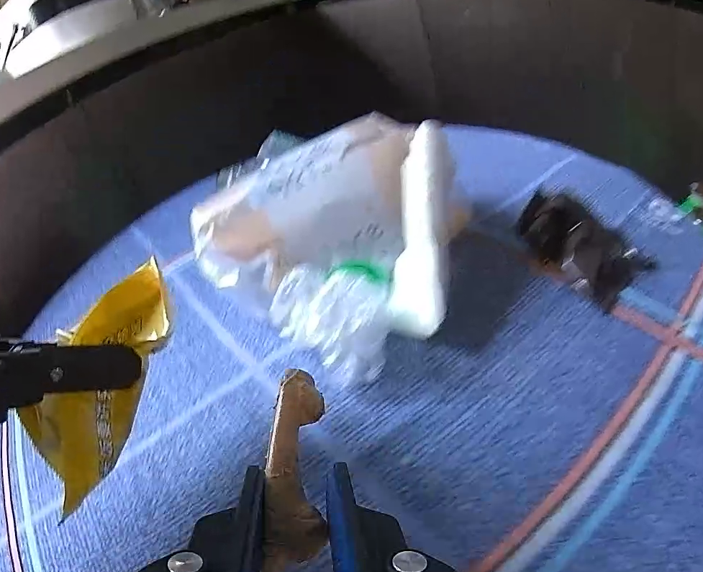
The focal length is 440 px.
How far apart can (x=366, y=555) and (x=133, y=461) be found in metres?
0.164

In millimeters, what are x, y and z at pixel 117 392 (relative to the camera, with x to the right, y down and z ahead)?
(-91, 39, 152)

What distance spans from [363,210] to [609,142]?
951 mm

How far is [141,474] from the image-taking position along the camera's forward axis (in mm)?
182

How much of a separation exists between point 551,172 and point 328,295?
235 mm

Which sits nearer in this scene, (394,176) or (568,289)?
(568,289)

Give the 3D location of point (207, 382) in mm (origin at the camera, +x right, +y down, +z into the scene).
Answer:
(-77, 51, 223)

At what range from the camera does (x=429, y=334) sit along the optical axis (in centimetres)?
21.7

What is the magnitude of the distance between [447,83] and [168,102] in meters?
0.649

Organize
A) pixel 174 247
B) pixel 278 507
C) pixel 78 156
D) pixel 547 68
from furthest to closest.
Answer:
pixel 547 68 > pixel 78 156 > pixel 174 247 > pixel 278 507

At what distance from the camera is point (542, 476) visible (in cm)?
14.6

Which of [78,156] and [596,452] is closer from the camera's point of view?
[596,452]

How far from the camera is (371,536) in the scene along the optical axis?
83 mm

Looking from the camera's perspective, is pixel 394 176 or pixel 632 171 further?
pixel 632 171

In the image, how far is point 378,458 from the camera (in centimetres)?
16.8

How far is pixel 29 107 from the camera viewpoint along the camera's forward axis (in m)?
0.459

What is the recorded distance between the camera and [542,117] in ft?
3.105

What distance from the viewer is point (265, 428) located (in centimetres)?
19.2

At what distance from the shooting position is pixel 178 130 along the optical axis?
717mm

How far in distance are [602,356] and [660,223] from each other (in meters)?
0.146

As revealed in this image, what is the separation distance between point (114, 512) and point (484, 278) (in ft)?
0.752

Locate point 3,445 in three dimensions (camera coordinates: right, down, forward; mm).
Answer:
(-235, 97, 215)

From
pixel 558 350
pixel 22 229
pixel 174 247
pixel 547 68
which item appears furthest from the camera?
pixel 547 68
